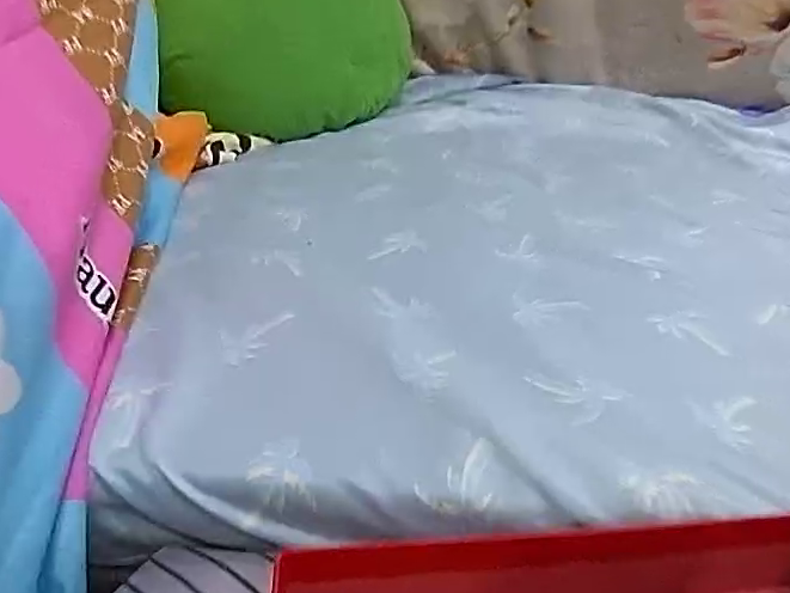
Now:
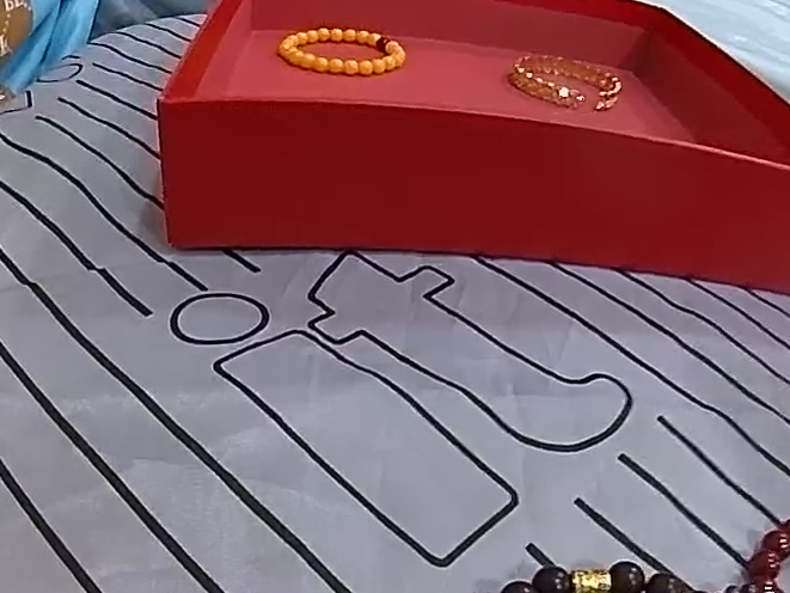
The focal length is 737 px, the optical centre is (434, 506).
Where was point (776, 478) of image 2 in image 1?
out of view
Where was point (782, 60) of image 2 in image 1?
out of view
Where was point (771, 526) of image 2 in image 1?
out of view
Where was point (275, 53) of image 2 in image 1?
out of view
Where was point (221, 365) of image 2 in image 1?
out of view
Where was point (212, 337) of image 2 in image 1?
out of view
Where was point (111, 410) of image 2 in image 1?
out of view
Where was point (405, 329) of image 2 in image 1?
out of view
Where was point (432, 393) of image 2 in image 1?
out of view
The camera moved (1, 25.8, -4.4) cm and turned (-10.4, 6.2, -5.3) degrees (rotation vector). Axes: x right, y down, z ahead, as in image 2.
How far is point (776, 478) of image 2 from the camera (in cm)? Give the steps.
Match in image 1: out of view, so can't triangulate
Depth ≈ 18.2 cm
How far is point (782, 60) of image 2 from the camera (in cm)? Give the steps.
Match in image 1: out of view, so can't triangulate
Depth ≈ 39.2 cm
